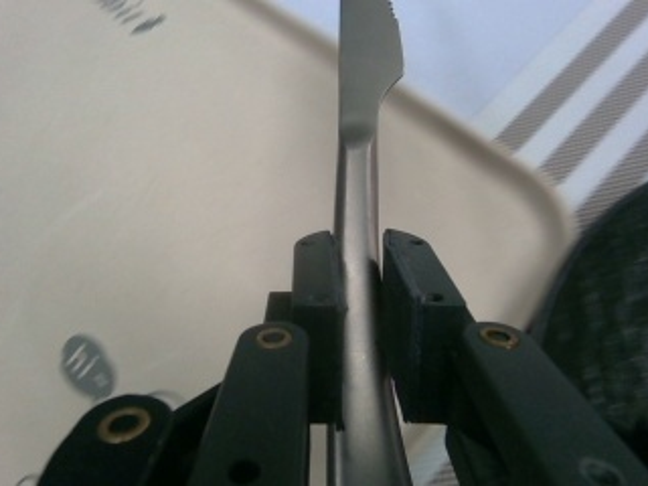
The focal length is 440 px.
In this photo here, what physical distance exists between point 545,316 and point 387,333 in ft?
0.264

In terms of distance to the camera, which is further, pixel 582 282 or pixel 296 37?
pixel 296 37

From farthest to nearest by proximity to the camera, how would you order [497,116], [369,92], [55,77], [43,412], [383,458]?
[55,77]
[497,116]
[43,412]
[369,92]
[383,458]

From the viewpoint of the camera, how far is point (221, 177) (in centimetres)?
20.8

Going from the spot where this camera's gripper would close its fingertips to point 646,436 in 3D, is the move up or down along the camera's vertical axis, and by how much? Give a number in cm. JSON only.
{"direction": "down", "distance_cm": 1.8}

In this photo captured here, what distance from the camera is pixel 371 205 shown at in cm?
11.3

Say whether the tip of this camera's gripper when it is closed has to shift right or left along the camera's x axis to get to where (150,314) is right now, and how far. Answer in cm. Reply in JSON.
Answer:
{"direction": "left", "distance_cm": 8.1}

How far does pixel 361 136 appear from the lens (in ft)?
0.406

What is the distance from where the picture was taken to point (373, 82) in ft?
0.443

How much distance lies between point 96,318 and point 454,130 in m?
0.177

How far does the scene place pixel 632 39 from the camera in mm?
208

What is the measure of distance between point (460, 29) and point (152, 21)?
17.3 centimetres

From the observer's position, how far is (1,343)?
0.191 metres

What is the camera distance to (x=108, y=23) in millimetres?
258

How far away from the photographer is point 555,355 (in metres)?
0.142

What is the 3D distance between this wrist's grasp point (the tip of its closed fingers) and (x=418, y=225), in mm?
82

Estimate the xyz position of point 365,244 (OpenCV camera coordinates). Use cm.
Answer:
(1.0, 0.0, 10.6)

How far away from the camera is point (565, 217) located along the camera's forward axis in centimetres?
17.1

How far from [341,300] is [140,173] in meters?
0.168

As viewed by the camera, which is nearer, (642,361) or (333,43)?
(642,361)

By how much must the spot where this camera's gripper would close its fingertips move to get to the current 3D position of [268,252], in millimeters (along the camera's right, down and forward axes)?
(-31, -2, 79)

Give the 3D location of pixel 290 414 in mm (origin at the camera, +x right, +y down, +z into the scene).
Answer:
(-4, 21, 55)

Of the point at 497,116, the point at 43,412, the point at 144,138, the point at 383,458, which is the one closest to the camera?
the point at 383,458

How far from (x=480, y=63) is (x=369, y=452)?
0.197 m

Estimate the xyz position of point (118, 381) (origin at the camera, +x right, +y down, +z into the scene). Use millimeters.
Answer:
(-84, 57, 178)

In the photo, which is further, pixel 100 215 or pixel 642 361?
pixel 100 215
